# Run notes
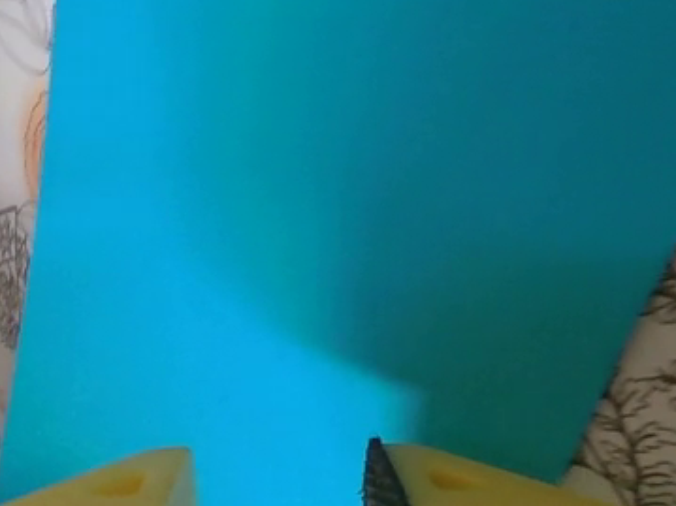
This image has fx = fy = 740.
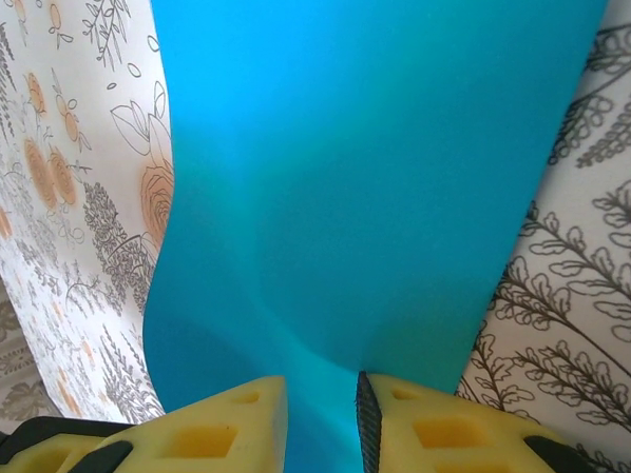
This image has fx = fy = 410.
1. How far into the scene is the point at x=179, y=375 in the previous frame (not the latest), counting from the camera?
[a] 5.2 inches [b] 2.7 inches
[a]
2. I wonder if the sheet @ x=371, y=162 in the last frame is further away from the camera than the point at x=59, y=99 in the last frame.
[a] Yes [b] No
[b]
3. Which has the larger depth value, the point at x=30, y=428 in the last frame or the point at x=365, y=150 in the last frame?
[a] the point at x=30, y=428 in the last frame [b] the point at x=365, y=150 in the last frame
[a]
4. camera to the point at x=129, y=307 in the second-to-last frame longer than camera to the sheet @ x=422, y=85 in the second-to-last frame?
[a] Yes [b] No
[a]
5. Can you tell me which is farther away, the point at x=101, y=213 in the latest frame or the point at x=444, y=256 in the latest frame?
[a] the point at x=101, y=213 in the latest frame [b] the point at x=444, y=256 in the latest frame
[a]
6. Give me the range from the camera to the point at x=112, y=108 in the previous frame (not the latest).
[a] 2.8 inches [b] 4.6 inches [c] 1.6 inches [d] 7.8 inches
[b]
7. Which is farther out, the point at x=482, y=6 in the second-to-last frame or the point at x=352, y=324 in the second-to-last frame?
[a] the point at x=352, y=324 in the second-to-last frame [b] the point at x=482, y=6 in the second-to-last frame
[a]
